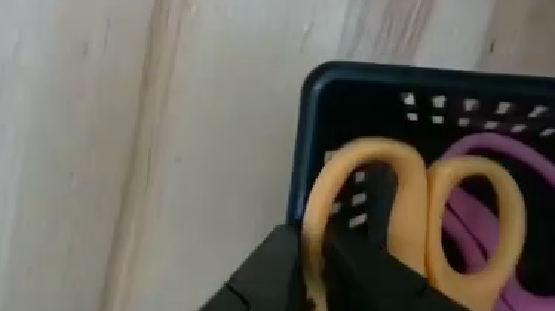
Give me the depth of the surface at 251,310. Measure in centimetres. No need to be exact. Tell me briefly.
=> The z-distance from the camera to the surface at 251,310 is 7 centimetres.
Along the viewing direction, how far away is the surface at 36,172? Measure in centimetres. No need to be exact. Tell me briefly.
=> The estimated depth of the surface at 36,172 from the camera is 14 centimetres.
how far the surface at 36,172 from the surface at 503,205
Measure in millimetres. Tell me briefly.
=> Going straight from the surface at 36,172 to the surface at 503,205 covers 132 millimetres.
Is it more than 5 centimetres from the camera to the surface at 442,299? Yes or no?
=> yes
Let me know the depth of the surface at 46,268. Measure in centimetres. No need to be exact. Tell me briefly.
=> Looking through the camera, the surface at 46,268 is about 15 centimetres away.
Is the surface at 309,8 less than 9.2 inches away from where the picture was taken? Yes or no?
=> yes
